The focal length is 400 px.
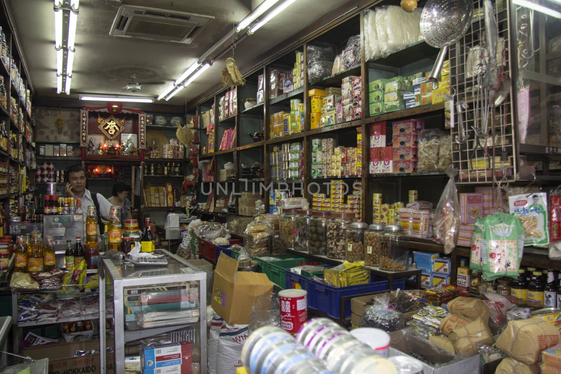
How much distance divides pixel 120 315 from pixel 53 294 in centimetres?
146

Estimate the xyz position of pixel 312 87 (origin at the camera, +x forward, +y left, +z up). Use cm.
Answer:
(423, -34, 106)

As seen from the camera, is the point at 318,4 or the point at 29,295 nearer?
the point at 29,295

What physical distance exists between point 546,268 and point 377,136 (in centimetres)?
163

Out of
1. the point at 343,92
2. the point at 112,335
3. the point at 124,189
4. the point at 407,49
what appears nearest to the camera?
the point at 112,335

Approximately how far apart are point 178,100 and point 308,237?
5.62m

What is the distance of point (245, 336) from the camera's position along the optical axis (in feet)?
8.01

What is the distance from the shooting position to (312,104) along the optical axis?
416 cm

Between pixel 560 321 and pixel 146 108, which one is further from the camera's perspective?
pixel 146 108

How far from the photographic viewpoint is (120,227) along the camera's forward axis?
295cm

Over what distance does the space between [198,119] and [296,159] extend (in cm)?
399

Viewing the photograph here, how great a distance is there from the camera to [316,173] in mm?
4113

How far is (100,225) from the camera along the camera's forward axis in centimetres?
531

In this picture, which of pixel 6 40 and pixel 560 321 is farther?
pixel 6 40

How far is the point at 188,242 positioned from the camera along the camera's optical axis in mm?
6148

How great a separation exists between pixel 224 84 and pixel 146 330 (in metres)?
3.02

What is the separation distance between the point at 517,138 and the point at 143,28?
3811 millimetres

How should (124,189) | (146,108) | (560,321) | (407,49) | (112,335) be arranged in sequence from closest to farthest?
(560,321) → (112,335) → (407,49) → (124,189) → (146,108)

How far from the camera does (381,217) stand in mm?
3354

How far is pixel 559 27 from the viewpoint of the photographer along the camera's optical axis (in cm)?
210

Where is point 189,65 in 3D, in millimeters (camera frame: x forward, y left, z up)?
(5730, 1317, 1759)

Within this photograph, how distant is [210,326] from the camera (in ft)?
9.14

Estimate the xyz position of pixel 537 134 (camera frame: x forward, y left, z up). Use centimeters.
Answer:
(207, -134, 28)
